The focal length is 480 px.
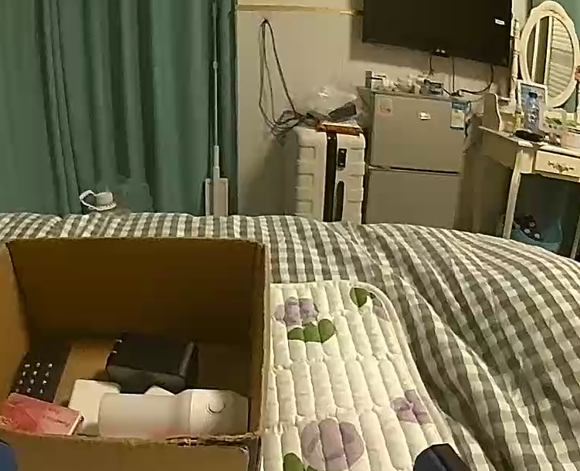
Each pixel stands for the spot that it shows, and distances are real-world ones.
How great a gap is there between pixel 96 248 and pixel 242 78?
1.883 m

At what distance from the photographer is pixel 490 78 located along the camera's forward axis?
2094 millimetres

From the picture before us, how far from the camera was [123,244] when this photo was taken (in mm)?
359

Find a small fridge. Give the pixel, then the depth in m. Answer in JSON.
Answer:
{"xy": [415, 165], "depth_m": 1.855}

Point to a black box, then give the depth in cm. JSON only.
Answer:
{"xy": [156, 362], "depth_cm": 33.7}

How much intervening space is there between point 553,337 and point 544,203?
2162 mm

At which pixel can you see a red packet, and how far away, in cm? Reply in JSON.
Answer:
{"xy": [36, 416], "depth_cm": 28.4}

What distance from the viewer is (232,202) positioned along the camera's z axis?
2301 millimetres

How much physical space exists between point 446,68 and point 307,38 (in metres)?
0.653

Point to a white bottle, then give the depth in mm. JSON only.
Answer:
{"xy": [171, 412], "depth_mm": 272}

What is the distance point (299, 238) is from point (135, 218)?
0.741 feet

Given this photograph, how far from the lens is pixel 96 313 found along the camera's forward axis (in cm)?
38.9

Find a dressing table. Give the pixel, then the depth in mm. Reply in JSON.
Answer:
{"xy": [565, 165], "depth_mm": 1780}

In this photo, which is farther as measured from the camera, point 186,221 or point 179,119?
point 179,119

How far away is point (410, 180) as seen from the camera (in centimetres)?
187.5

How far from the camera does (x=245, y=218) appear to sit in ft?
2.087

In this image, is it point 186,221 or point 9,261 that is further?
point 186,221

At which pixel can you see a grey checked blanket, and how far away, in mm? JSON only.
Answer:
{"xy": [527, 327], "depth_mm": 361}

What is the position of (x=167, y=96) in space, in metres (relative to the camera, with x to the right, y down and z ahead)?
(-0.553, -0.663, 2.124)

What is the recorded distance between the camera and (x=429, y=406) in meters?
0.343

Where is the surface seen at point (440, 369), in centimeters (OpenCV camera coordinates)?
(12.8, 10.6, 37.1)

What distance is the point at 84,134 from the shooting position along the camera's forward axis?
7.002 feet
